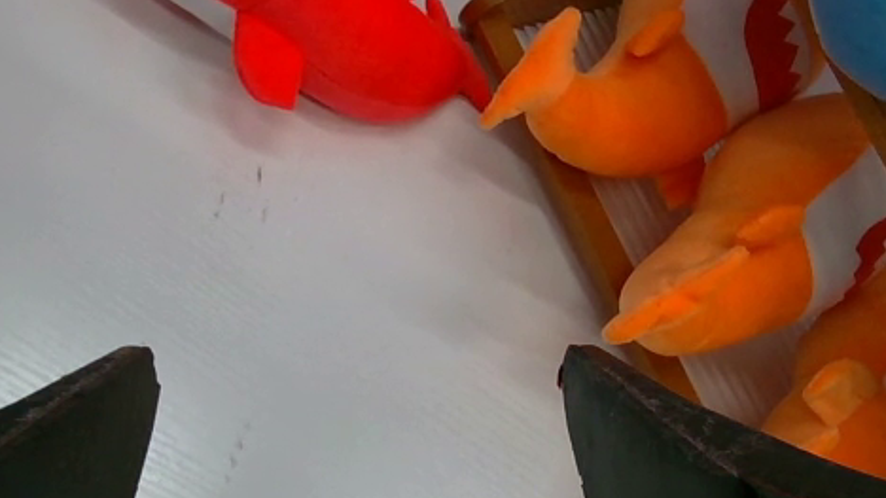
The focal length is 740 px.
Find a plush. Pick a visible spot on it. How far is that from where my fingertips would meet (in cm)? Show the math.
Where the fingertips would meet: pixel (358, 360), depth ≈ 14.9 cm
Plush: pixel (796, 220), depth ≈ 32.2 cm
Ahead = object depth - fingertip depth = 32.2 - 14.9 = 17.3 cm
Right of the fingertips ≈ 18.5 cm
Down from the fingertips ≈ -4.2 cm
Total distance = √(ahead² + right² + down²) = √(17.3² + 18.5² + (-4.2)²) = 25.7 cm
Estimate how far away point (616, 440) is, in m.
0.119
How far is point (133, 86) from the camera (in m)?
0.345
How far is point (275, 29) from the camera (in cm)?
32.3
